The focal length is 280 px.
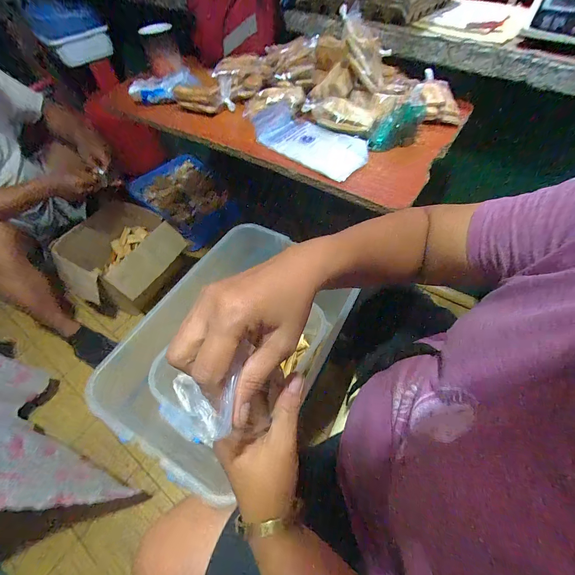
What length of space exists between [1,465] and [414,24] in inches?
48.40

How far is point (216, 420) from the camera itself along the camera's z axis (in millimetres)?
179

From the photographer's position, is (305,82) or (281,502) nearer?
(281,502)

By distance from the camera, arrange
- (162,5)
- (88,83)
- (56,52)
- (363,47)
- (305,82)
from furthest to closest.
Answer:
(88,83) > (56,52) > (162,5) > (305,82) > (363,47)

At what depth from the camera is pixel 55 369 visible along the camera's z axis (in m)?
1.040

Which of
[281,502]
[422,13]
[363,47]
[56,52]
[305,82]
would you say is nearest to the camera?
[281,502]

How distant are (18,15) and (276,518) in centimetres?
185.7

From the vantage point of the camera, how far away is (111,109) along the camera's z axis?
4.781 feet

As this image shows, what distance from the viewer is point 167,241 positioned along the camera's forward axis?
3.599 ft

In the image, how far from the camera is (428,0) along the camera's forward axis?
0.627m

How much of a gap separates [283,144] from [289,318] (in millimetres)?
434

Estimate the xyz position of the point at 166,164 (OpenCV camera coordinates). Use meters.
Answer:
(-0.661, -0.670, 1.546)

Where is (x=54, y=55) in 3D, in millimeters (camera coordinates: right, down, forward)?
(-1014, -1009, 1232)

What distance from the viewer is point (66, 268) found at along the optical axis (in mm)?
951

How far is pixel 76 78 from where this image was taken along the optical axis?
1.325 m

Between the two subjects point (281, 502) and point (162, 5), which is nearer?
point (281, 502)

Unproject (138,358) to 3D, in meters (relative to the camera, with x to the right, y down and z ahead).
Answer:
(-0.393, 0.186, 0.745)

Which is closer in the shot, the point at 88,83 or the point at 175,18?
the point at 175,18

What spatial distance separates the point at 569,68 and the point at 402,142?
0.998 ft

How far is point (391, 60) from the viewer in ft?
1.961

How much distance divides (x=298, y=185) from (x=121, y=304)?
927mm

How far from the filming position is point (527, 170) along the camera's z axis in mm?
591

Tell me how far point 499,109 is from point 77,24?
5.043ft
